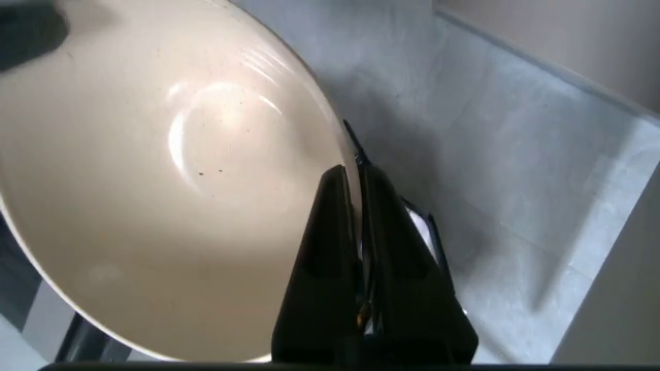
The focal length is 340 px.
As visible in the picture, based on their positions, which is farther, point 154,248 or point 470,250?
point 470,250

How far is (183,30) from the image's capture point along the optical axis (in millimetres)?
134

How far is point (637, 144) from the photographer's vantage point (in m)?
0.559

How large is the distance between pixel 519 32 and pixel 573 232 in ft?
1.199

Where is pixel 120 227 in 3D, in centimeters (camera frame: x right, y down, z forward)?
(-9.7, 2.0, 15.6)

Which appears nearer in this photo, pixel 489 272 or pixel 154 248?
pixel 154 248

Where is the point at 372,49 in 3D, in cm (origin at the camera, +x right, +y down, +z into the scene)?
(8.7, -26.4, 66.3)

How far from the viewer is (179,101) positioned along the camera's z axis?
0.156m

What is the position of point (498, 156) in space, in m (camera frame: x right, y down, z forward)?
(0.314, -0.051, 0.620)

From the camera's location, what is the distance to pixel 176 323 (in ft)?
0.468

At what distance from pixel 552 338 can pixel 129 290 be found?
72.3cm

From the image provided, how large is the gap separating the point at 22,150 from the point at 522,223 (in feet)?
2.246

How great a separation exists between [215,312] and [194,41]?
0.114 meters

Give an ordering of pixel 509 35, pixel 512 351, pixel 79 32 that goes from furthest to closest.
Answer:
pixel 512 351 → pixel 509 35 → pixel 79 32

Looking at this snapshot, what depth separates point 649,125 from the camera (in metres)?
0.555

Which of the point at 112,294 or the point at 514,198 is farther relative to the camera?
the point at 514,198

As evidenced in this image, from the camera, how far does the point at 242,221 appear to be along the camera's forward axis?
160 millimetres

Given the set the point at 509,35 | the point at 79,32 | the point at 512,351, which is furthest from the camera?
the point at 512,351

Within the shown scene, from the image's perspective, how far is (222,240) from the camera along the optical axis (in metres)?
0.161

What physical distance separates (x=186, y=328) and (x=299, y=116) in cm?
10.1

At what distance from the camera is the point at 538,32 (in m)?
0.458

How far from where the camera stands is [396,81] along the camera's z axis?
658 mm

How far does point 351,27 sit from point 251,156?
0.600 metres
